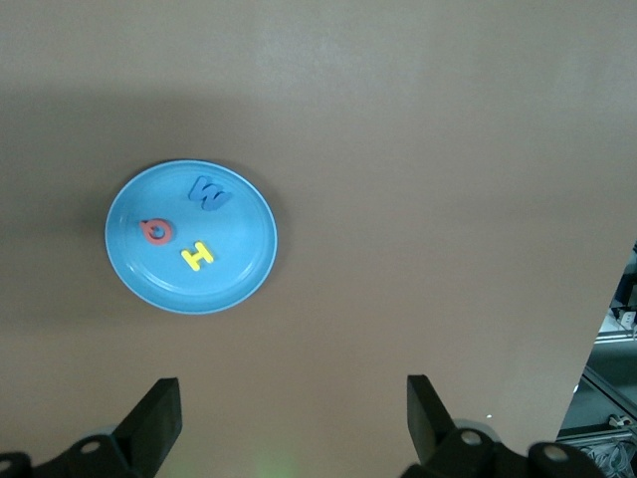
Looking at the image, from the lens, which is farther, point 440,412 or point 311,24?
point 311,24

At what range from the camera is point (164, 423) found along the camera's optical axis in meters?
0.134

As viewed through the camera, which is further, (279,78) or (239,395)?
(239,395)

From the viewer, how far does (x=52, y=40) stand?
0.381 m

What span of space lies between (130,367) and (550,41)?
702mm

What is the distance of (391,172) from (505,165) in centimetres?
16.6

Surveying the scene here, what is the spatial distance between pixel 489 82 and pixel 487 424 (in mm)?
614

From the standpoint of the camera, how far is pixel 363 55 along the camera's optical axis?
17.42 inches

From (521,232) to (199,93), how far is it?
0.487 metres

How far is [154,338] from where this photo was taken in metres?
0.524

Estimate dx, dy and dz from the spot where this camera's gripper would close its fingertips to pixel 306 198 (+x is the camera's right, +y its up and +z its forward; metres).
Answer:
(-0.008, 0.113, 0.328)

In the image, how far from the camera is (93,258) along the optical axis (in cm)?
46.7

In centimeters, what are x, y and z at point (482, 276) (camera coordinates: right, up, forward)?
(25.0, -5.5, 59.4)

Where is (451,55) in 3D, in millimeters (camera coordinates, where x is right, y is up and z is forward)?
(158, 224, 462)

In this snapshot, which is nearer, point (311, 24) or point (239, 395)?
point (311, 24)

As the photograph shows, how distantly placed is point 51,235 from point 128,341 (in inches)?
6.62

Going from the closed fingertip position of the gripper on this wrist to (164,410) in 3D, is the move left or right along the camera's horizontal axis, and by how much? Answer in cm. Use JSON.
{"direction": "left", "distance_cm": 4.4}

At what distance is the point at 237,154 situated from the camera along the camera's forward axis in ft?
1.494

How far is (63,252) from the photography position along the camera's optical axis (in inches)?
18.03

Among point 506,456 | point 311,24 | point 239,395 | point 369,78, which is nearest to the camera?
point 506,456

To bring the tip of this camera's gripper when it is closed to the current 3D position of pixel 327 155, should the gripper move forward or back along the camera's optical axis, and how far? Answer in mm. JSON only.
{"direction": "forward", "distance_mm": 314}

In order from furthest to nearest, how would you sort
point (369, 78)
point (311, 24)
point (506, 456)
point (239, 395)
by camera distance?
point (239, 395) → point (369, 78) → point (311, 24) → point (506, 456)

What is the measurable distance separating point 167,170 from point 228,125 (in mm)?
86

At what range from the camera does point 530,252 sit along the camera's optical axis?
0.596m

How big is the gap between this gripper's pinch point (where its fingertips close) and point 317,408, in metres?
0.512

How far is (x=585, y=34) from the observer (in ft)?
1.587

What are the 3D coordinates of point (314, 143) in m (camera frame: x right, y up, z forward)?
(-0.008, 0.118, 0.469)
